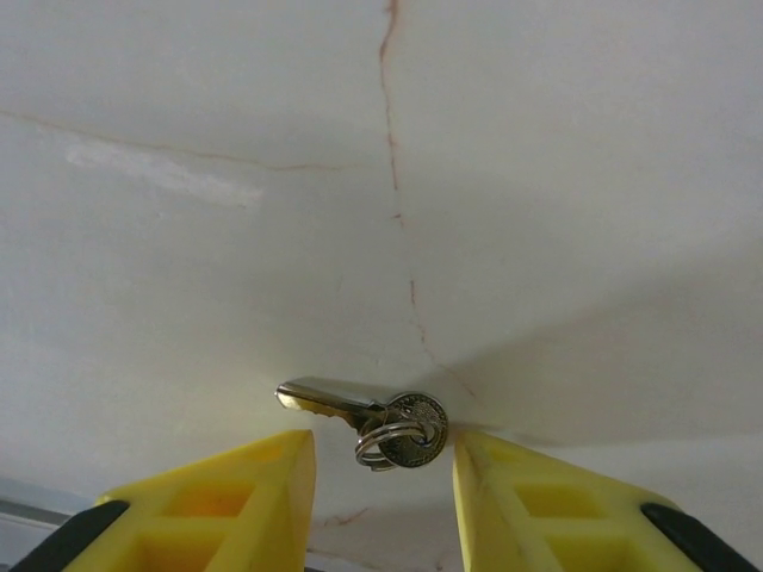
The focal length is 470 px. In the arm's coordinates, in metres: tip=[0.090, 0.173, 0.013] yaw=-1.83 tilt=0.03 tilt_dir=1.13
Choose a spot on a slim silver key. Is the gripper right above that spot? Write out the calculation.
Slim silver key: pixel (359, 414)
Going straight down, the gripper lands at: (385, 450)
Gap right in the image ≈ -0.005 m
Gap up in the image ≈ 0.008 m
Image right, in the arm's axes = (cos(yaw), sin(yaw)) = (cos(-1.83), sin(-1.83)) = (-0.256, -0.967)
Image up, in the arm's axes = (-sin(yaw), cos(yaw)) = (0.967, -0.256)
Move = gap right · image right + gap up · image up = -0.005 · (-0.256, -0.967) + 0.008 · (0.967, -0.256) = (0.009, 0.003) m
New position = tip + move = (0.090, 0.173) + (0.009, 0.003) = (0.099, 0.176) m
Distance to move = √(0.009² + 0.003²) = 0.009 m
Lined up (within 0.02 m)? 0.009 < 0.02, so yes
